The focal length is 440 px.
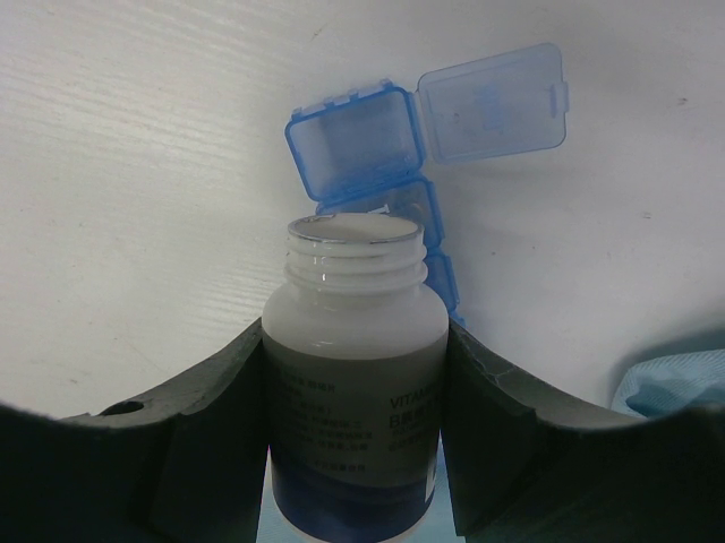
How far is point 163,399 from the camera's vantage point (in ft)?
0.261

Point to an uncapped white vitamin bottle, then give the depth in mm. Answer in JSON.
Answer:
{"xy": [354, 328], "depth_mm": 98}

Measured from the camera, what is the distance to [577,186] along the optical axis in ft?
0.548

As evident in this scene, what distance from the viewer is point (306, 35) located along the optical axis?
0.451 feet

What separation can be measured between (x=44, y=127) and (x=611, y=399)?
27.3 centimetres

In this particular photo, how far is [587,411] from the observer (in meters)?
0.072

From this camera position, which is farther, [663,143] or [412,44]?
[663,143]

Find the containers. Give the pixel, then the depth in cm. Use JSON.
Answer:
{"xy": [354, 138], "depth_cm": 13.5}

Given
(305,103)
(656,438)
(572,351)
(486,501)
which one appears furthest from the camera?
(572,351)

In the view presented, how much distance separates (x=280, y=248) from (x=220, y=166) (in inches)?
1.48

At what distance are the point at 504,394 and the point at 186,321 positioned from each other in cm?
14.7

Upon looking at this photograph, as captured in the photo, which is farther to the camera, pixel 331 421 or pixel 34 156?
pixel 34 156

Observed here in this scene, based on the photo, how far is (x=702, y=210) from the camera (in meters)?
0.175

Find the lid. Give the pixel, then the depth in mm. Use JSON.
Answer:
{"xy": [493, 101], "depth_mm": 121}

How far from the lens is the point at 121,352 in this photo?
0.195 metres

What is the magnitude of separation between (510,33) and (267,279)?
0.406 feet

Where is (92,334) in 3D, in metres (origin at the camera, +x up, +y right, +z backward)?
(-0.026, -0.116, -0.189)

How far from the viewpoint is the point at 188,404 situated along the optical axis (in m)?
0.077

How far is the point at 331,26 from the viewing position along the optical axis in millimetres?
137

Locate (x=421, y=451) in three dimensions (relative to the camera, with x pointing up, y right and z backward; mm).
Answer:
(-46, 15, -113)
